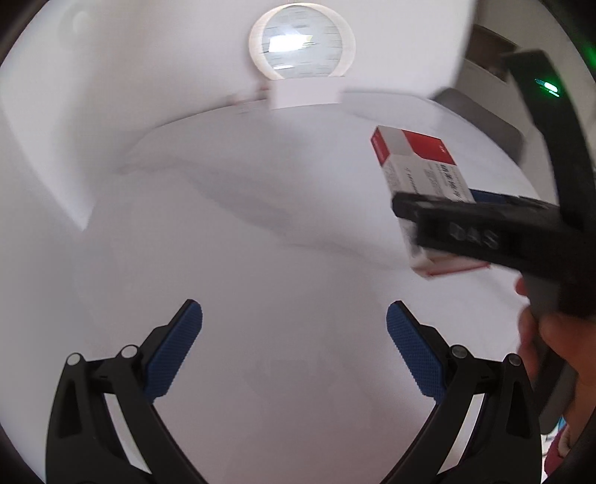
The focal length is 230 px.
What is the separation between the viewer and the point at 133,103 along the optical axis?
38.9 cm

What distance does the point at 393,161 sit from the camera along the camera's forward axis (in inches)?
6.25

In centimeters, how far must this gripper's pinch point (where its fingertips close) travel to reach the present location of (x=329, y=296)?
14.7

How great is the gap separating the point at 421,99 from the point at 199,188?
2.717 feet

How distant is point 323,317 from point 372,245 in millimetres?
122

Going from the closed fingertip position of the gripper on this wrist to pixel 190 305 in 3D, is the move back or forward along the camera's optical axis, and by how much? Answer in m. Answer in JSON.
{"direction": "back", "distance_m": 0.032}

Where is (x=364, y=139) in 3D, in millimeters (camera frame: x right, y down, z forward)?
(157, -226, 446)

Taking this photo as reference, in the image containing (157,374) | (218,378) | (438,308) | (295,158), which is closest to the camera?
(157,374)

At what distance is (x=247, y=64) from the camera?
1.441ft

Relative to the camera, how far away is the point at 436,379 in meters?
0.059

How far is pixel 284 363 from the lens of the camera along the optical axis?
226 mm

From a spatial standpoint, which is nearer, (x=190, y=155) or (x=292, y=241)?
(x=292, y=241)

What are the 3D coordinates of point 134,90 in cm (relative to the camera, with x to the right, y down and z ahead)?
(-38.4, -37.3, 36.4)

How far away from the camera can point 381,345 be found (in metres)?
0.234

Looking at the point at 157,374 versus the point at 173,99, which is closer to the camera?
the point at 157,374

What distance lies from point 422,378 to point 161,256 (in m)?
0.333

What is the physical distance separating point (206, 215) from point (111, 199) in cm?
25.3

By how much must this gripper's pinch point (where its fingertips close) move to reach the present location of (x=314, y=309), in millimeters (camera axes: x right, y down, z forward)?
(25, 42, 129)

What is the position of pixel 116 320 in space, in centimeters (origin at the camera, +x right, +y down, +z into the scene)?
(-24.7, 10.8, 24.0)

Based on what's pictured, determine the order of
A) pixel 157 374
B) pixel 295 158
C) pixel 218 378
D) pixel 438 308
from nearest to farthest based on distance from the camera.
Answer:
pixel 157 374 < pixel 218 378 < pixel 438 308 < pixel 295 158

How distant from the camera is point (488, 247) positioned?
0.071 metres

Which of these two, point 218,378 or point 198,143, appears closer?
point 218,378

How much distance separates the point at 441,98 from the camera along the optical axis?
66.0 cm

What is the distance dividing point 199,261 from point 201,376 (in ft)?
0.492

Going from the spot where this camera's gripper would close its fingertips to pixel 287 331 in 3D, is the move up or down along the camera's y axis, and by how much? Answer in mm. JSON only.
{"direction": "down", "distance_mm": 64}

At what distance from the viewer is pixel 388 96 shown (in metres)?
0.610

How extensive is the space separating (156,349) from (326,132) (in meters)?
0.493
